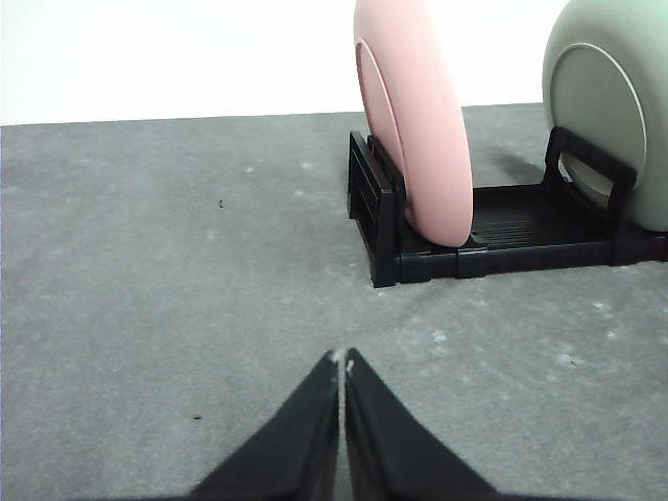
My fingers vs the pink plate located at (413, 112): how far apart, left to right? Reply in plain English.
To line the gripper up with the pink plate, it needs to move 39 mm to the right.

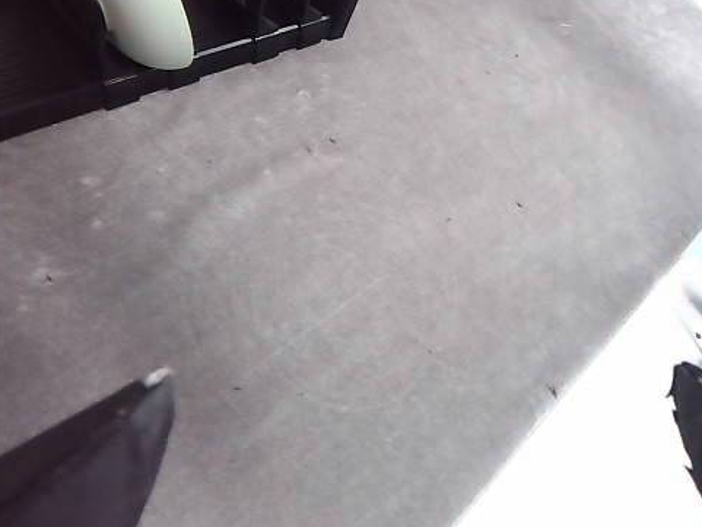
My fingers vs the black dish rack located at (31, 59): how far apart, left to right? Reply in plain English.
To line the gripper up with the black dish rack, it needs to move 255 mm to the left.

